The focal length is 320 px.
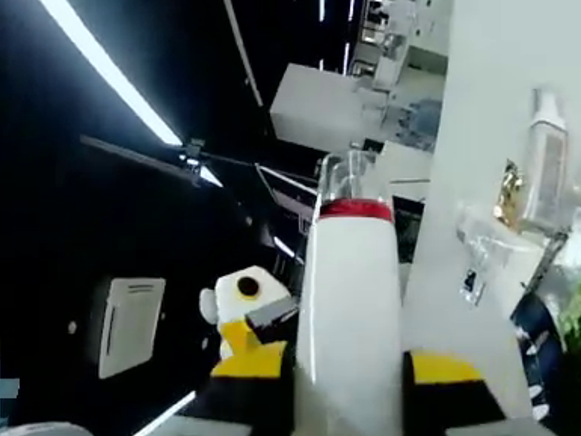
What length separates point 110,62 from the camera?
1.571 m

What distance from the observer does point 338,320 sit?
0.319ft

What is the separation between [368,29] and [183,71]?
3813 mm

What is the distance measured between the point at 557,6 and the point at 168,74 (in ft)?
10.002

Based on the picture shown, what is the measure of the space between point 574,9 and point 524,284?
9.87 inches

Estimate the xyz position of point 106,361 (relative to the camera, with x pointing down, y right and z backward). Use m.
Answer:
(1.168, -1.589, -2.126)

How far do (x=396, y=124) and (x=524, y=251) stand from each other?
4200mm

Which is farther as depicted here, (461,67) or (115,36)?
(115,36)

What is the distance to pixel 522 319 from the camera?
17.8 centimetres

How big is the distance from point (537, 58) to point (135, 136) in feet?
9.312

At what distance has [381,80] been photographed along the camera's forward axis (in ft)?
10.893

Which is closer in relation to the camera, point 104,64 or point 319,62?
point 104,64

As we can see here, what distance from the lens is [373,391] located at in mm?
84

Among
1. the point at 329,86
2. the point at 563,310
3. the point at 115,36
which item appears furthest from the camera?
the point at 329,86

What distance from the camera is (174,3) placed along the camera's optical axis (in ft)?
7.081

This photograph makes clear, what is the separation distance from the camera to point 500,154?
0.955ft

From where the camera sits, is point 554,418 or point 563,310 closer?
point 554,418

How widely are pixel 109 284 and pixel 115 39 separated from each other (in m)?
1.818

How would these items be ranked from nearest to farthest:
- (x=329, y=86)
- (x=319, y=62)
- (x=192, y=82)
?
(x=192, y=82) → (x=329, y=86) → (x=319, y=62)

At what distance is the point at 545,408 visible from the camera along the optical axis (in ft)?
0.389

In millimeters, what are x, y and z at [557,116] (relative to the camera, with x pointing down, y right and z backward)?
(-78, 199, -168)

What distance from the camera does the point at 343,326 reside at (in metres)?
0.096

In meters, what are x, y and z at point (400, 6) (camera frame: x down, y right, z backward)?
(-1.934, 0.913, -2.288)
